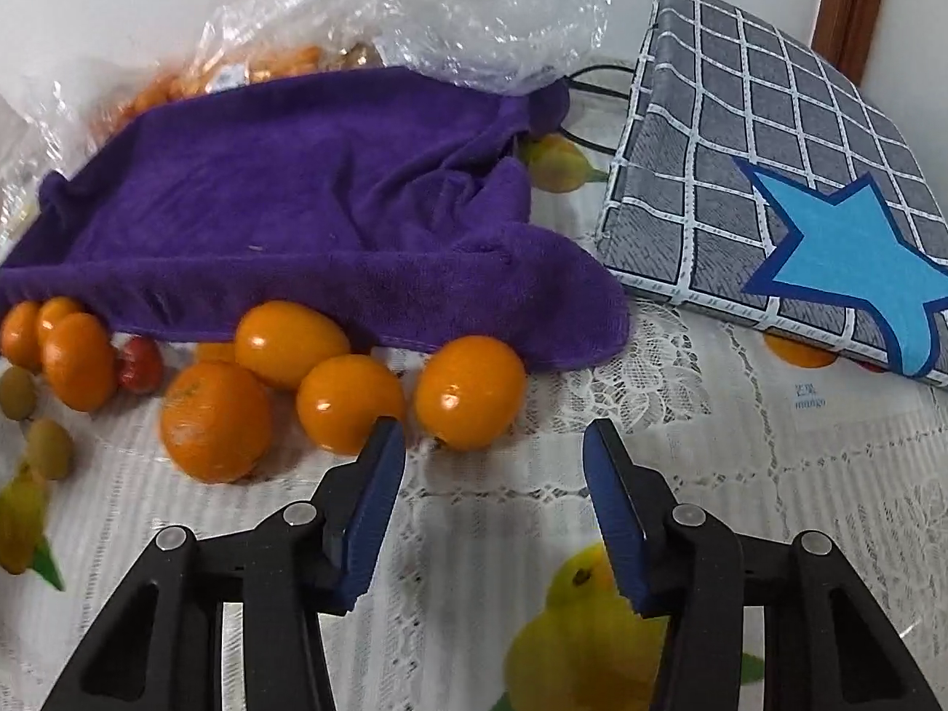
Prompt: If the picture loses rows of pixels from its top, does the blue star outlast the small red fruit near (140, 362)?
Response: No.

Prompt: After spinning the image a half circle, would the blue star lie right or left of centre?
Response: Left.

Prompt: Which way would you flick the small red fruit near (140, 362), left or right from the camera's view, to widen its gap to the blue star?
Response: Left.

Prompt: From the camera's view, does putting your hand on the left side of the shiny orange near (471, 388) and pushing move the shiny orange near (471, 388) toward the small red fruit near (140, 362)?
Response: No.

